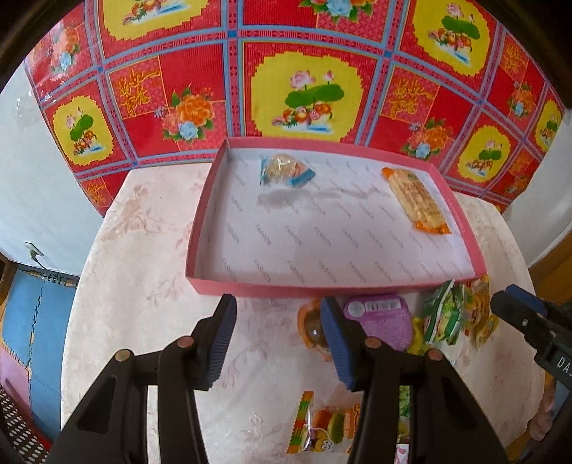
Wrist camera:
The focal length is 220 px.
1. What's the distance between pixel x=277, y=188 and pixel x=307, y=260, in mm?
87 millimetres
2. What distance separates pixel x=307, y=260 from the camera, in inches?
7.1 inches
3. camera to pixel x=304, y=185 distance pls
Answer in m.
0.229 metres
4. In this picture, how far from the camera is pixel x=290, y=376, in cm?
13.1 centimetres
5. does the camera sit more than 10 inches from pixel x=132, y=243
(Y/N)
N
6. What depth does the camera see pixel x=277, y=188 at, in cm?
22.3 centimetres
